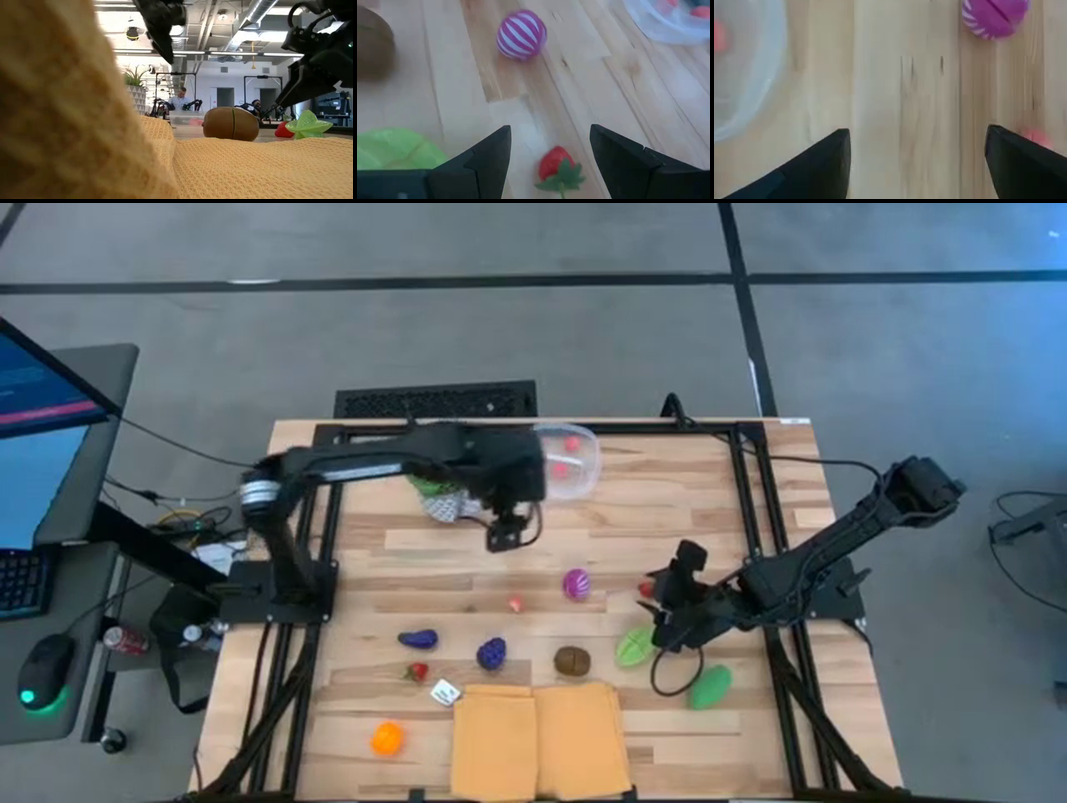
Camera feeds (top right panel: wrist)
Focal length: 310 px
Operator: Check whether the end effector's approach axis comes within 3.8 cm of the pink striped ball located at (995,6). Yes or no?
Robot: No.
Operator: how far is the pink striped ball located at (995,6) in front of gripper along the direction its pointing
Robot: Approximately 0.157 m.
